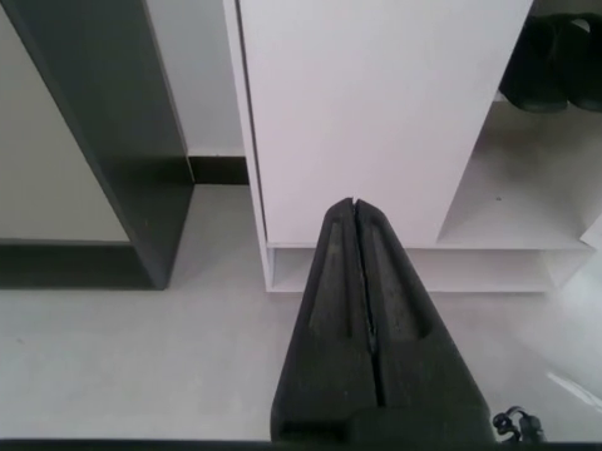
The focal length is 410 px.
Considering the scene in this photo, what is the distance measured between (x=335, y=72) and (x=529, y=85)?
0.836 ft

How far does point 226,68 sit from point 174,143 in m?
0.18

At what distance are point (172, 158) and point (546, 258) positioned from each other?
28.27 inches

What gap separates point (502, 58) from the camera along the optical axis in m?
0.40

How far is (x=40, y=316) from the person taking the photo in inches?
28.38

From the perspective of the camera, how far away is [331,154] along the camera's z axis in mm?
497

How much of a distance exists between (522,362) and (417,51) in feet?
1.80

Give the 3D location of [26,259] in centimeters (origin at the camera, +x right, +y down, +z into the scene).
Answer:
(-49.1, 6.2, 75.4)

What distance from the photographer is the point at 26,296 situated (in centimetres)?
74.4

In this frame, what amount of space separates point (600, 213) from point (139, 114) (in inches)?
27.62

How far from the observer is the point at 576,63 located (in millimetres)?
499

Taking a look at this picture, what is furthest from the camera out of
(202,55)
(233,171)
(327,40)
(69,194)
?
(233,171)

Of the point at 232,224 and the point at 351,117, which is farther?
the point at 232,224

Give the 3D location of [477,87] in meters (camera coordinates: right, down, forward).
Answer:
(0.183, -0.144, 0.421)

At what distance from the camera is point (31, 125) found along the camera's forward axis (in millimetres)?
470

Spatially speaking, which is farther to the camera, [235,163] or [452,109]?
[235,163]

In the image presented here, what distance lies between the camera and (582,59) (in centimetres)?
50.3

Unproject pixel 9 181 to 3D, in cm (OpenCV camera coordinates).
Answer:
(-37.0, -5.6, 53.7)

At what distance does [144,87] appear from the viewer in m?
0.65

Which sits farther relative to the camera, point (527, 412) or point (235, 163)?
point (235, 163)

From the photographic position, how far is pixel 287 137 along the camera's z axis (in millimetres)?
477

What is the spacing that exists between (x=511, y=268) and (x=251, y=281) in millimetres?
483

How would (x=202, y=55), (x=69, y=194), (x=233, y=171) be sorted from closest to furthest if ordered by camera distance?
1. (x=69, y=194)
2. (x=202, y=55)
3. (x=233, y=171)
